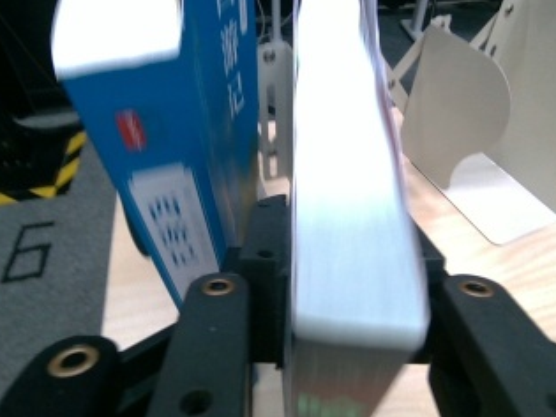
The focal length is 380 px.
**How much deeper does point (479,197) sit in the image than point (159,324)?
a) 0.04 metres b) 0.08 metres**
b

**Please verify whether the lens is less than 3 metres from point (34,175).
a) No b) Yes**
b

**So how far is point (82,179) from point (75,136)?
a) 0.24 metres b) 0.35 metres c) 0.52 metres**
a

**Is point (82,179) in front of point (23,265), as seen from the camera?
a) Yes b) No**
b

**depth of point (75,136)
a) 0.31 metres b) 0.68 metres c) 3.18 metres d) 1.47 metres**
d

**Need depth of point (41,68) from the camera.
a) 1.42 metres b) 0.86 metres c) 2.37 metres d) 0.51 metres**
a

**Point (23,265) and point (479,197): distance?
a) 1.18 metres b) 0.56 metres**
a

